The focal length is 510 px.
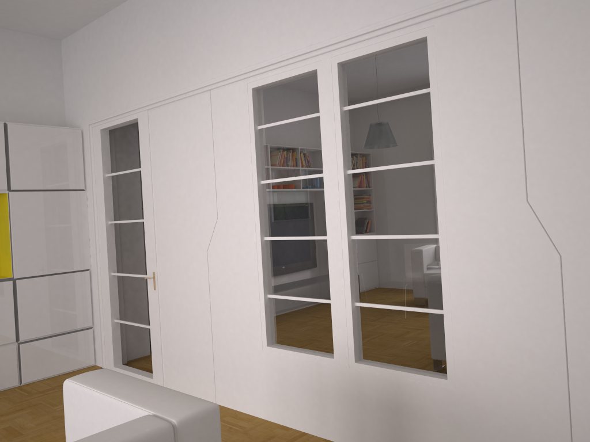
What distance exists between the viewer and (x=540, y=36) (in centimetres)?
235

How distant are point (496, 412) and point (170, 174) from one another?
302 centimetres

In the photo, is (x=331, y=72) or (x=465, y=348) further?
(x=331, y=72)

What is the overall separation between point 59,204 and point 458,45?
4134 mm

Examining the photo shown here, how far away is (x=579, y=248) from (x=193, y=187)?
2.81 metres

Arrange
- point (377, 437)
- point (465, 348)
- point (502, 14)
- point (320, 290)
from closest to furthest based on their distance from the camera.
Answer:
point (502, 14) → point (465, 348) → point (377, 437) → point (320, 290)

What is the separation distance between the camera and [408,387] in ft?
9.45

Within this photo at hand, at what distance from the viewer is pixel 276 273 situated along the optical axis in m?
3.60

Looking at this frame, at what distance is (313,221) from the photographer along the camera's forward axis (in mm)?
3356

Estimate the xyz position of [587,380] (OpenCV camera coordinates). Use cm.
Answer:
(130, 76, 227)

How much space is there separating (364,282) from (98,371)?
1594mm

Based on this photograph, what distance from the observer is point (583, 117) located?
7.38 ft

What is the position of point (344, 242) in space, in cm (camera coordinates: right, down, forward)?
(30, 20, 314)

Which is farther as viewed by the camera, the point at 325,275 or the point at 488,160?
the point at 325,275

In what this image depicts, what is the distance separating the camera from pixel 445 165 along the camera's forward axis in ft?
8.82

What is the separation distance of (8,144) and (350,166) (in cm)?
346

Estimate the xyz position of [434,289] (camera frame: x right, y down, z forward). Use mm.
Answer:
(764, 437, 2803)

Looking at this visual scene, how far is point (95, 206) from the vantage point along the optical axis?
5176mm

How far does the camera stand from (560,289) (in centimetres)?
234

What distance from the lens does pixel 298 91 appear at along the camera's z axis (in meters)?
3.40

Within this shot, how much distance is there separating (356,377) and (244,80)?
216 centimetres

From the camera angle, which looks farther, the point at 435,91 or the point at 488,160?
the point at 435,91

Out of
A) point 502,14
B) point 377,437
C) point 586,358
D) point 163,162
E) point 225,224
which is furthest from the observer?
point 163,162
